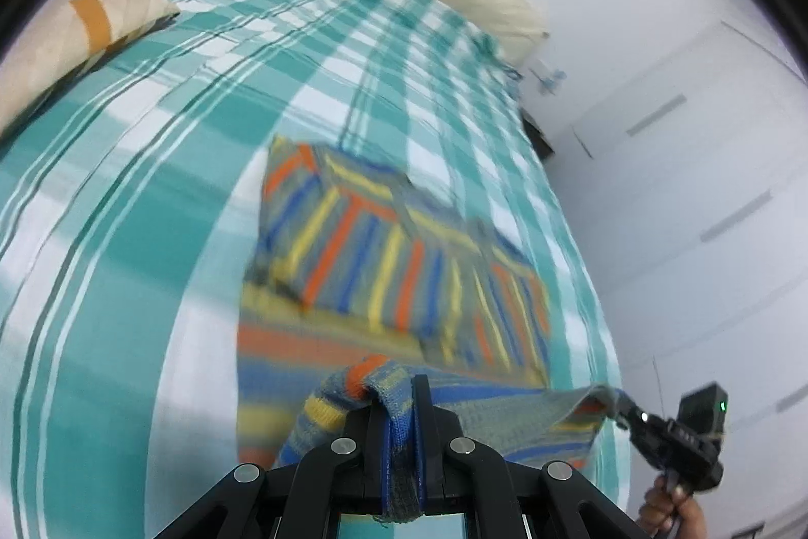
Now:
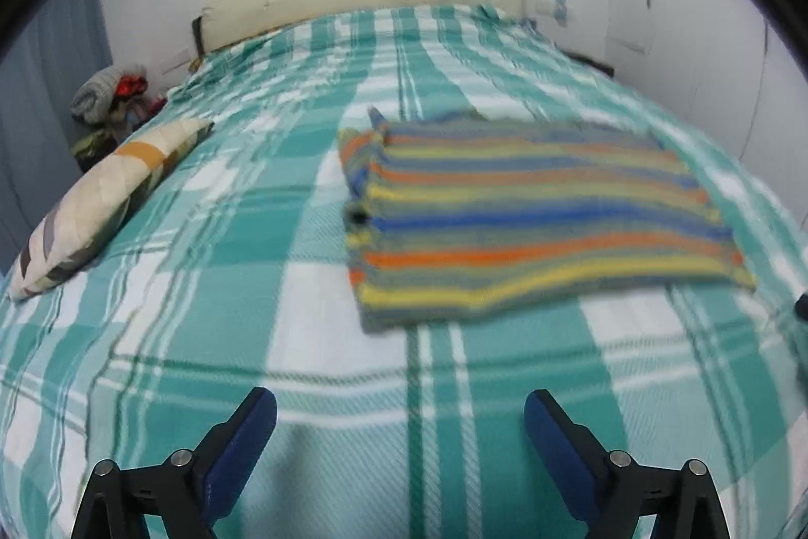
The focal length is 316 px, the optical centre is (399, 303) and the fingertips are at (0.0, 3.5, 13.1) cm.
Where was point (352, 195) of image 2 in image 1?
[263, 244]
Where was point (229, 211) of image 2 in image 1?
[139, 183]
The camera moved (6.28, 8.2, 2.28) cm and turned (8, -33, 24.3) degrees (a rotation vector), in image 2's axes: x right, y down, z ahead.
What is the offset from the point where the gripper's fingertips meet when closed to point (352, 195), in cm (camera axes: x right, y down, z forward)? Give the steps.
Match in image 1: (263, 244)
Lens distortion: small
With the camera's turn undone = (263, 244) rotated by (-8, 33, -24.3) degrees = (447, 310)
Disparity in y = 310 - 195 = 115 px
Pixels from centre = 310 - 303 = 7 px
Depth = (focal length * move down - pixels from centre * move ahead) / disparity = (316 * 8.2 - 7 * 2.28) / 115 = (2591.2 - 15.96) / 115 = 2575.24 / 115 = 22.4 cm
Right of the camera ≈ -3.5 cm
Down from the camera ≈ -8.0 cm
Offset = (right, down, depth) - fingertips = (-3.5, -8.0, 22.4) - (0.0, 3.5, 13.1) = (-3.5, -11.5, 9.3) cm
If I closed now, would that point be between the fingertips? no
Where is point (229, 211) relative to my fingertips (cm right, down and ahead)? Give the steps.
Match in image 1: (139, 183)
Lens distortion: too large to triangulate
Estimated depth ≈ 23.4 cm
Right of the camera ≈ -14.6 cm
Down from the camera ≈ -7.9 cm
Offset = (right, down, depth) - fingertips = (-14.6, -7.9, 23.4) - (0.0, 3.5, 13.1) = (-14.6, -11.4, 10.3) cm
If I closed now, would that point be between the fingertips? no
